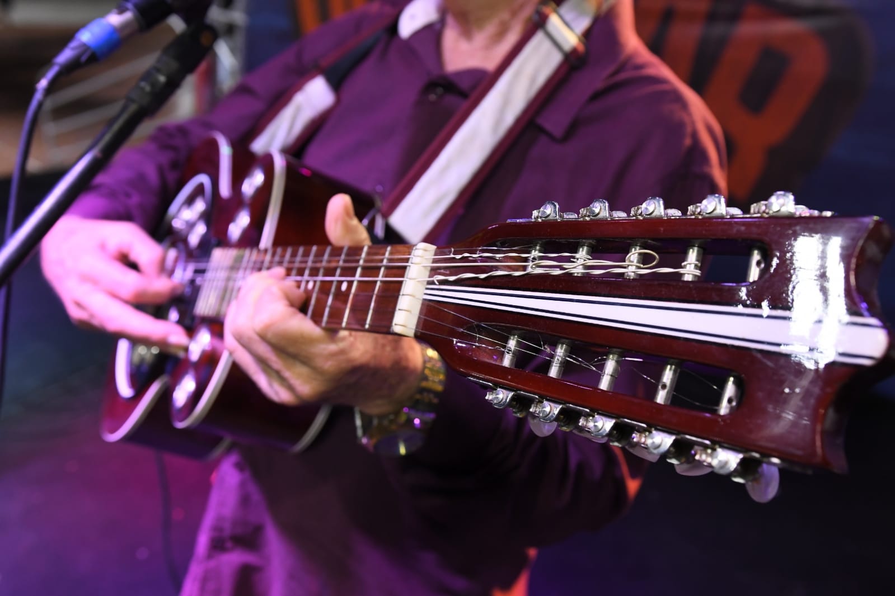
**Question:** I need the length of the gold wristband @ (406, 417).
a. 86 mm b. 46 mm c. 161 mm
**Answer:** a

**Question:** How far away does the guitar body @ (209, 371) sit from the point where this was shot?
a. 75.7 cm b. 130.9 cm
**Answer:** a

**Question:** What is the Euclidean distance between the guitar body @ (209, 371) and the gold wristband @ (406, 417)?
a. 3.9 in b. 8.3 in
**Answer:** b

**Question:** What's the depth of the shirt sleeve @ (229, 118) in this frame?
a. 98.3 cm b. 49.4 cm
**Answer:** a

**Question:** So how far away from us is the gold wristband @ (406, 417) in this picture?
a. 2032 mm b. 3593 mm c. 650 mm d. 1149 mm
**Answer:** c

